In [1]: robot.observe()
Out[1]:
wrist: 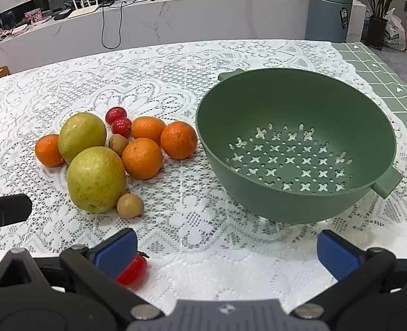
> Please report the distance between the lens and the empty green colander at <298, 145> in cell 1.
340 millimetres
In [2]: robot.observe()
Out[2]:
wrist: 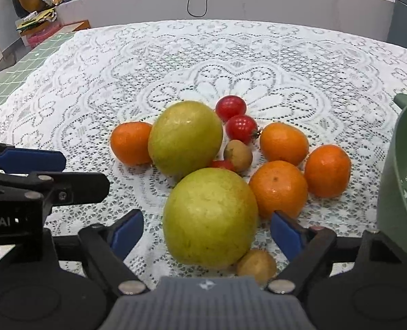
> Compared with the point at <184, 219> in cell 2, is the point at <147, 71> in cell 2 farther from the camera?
yes
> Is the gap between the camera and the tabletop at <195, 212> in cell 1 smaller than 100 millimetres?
no
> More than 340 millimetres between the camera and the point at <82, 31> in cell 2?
yes
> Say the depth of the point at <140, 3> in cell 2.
1406 millimetres
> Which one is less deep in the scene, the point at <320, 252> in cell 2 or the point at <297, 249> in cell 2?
the point at <320, 252> in cell 2
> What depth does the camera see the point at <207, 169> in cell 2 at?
174 millimetres
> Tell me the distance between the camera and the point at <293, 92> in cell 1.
329 millimetres
